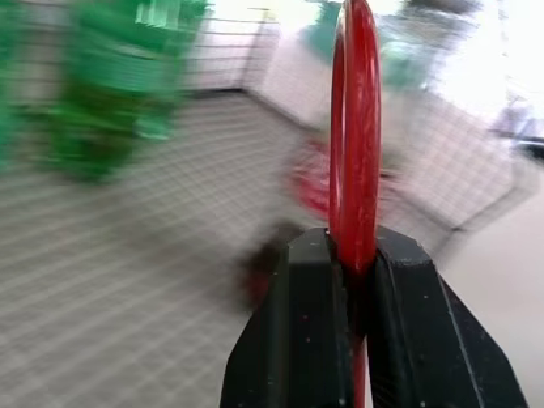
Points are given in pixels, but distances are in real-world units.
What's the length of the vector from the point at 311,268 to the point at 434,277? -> about 1.8 centimeters
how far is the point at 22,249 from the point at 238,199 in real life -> about 15.1 centimeters
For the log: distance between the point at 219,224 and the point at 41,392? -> about 15.6 centimeters
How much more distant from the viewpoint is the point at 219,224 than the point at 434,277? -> about 26.1 centimeters
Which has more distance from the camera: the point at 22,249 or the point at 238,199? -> the point at 238,199
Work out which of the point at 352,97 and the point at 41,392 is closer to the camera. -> the point at 352,97
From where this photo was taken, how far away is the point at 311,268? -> about 7.3 centimeters
